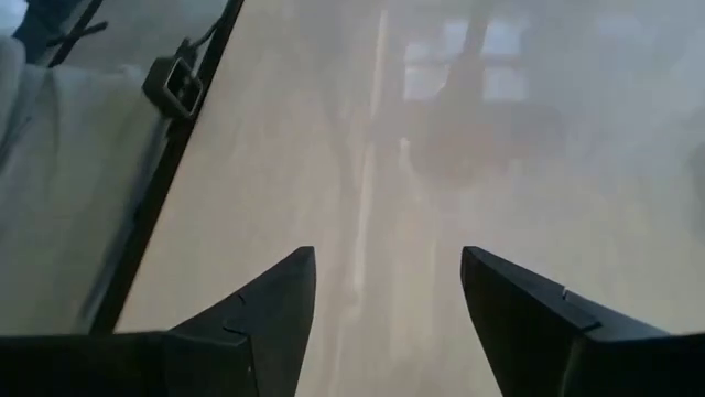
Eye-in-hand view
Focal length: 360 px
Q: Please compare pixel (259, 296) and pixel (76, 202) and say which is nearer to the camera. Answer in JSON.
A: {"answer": "pixel (259, 296)"}
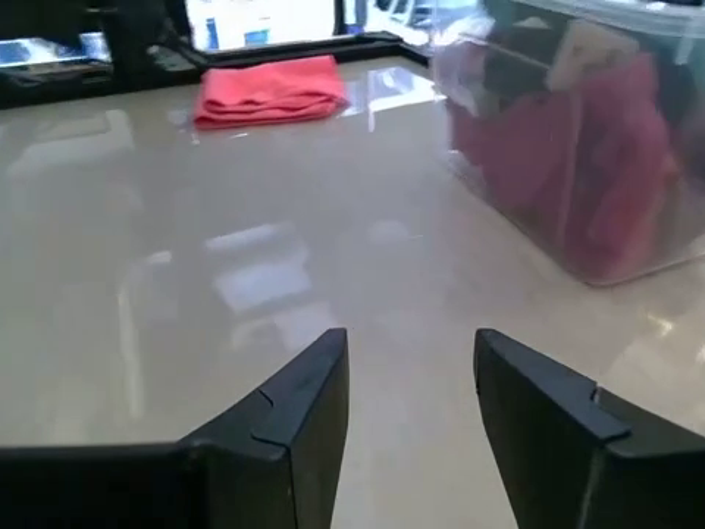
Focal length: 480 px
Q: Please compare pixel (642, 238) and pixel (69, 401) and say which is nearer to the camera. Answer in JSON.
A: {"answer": "pixel (69, 401)"}
